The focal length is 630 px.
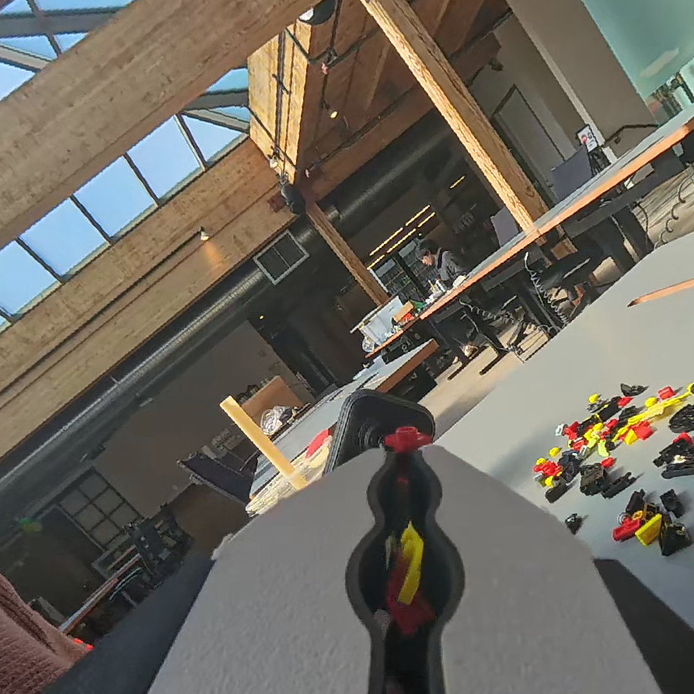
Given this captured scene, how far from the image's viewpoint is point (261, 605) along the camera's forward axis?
81 millimetres

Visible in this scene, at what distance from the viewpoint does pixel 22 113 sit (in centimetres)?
459.7

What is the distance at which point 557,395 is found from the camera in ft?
2.091

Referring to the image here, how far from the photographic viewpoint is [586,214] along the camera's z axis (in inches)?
123.27

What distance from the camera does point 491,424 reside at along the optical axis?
0.726m

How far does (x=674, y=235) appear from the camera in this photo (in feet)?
15.136

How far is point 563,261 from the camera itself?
160.71 inches
